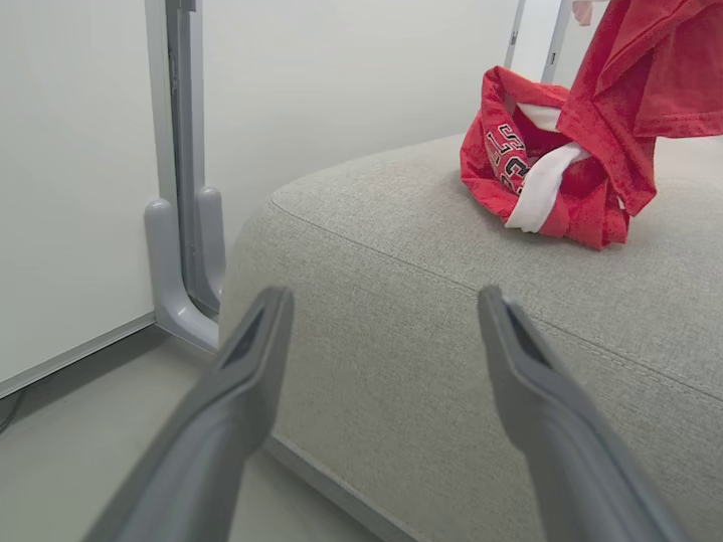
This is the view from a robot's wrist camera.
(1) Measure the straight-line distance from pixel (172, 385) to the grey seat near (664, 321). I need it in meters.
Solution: It's about 0.616 m.
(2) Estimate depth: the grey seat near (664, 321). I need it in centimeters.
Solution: Somewhere near 28.6 cm.
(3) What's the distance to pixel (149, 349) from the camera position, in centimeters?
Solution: Pixel (149, 349) sits about 75.7 cm away.
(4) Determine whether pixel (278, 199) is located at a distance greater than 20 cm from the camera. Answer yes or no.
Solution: Yes.
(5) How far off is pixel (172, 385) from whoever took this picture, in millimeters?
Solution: Roughly 694 mm.
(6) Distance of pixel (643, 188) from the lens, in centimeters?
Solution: Somewhere near 32.9 cm.
